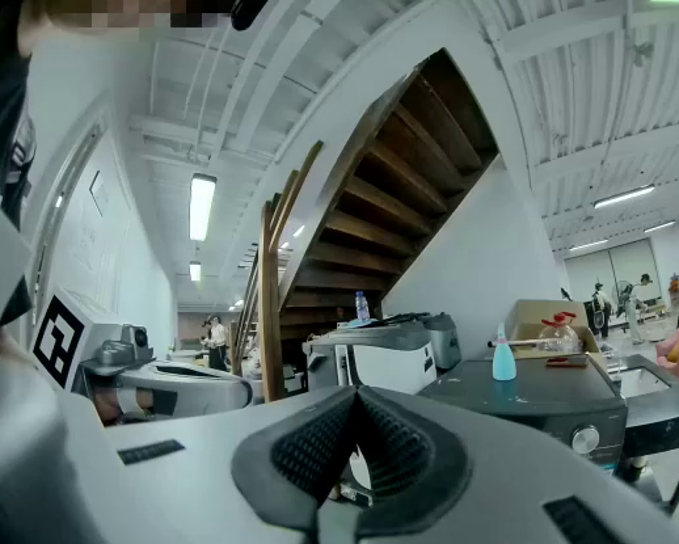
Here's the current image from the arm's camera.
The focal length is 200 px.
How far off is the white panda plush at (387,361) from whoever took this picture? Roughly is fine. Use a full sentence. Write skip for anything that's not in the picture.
skip
